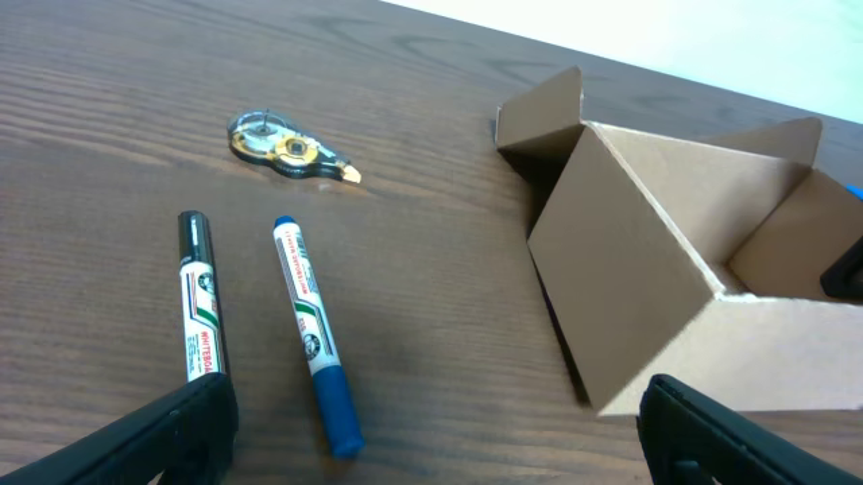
> Q: lateral offset of the box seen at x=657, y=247 from the end effector's fingertips. [centimetres] Format: JSON Count right as positive.
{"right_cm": 9.9}
> How far is the box in front of your fingers, counting only the direction they point (centimetres)? Format: JSON
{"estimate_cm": 10.2}
> Would you say the blue marker seen at x=318, y=344 is left or right of the gripper? Format: JSON
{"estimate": "left"}
